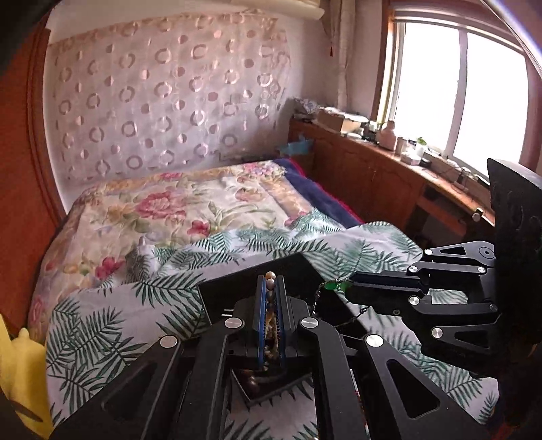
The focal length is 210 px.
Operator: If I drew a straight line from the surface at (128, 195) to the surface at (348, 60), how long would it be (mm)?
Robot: 2194
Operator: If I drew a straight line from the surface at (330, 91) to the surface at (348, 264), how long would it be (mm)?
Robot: 2082
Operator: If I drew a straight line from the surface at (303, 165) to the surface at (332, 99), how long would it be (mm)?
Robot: 805
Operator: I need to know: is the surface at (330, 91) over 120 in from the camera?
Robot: No
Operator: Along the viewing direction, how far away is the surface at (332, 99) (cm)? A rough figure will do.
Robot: 173
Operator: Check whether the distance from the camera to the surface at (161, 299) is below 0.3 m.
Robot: Yes
